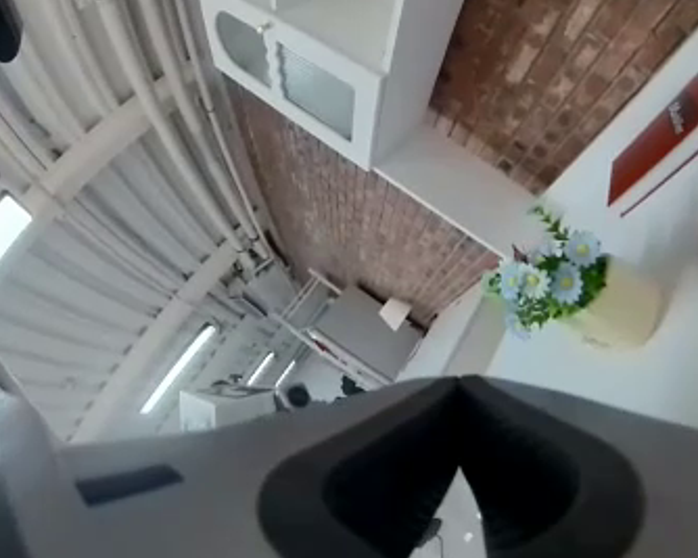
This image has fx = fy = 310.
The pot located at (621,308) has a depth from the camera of 0.24 m.
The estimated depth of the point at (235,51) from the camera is 0.79 m.
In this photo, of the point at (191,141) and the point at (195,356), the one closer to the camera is the point at (191,141).
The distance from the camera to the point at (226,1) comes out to 0.63 m.
